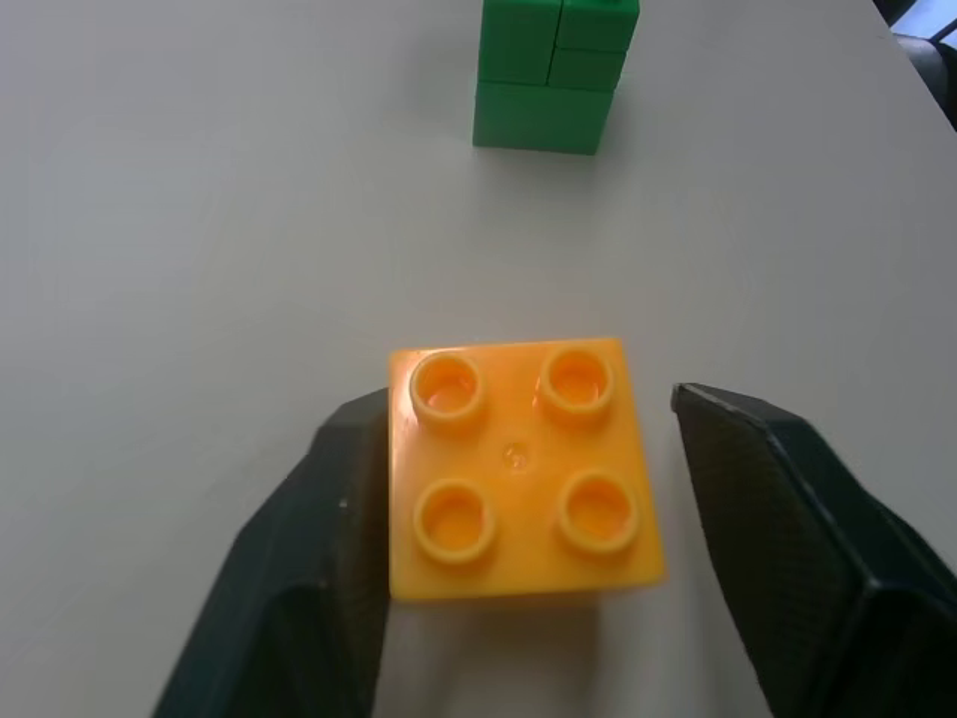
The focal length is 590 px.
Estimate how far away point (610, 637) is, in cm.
9.0
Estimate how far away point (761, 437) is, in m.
0.08
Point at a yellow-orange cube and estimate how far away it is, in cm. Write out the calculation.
Location: (519, 497)
Opposite edges: (390, 477), (645, 461)
Size in pixels = √((645 - 390)² + (477 - 461)²) = 256 px
True size ≈ 3.3 cm
Distance from the camera = focal length × true size / size in pixels = 590 × 3.3 / 256 = 7.6 cm
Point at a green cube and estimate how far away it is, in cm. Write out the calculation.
Location: (516, 115)
Opposite edges: (476, 113), (604, 123)
Size in pixels = √((604 - 476)² + (123 - 113)²) = 128 px
True size ≈ 3.0 cm
Distance from the camera = focal length × true size / size in pixels = 590 × 3.0 / 128 = 13.8 cm
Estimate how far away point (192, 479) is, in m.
0.10
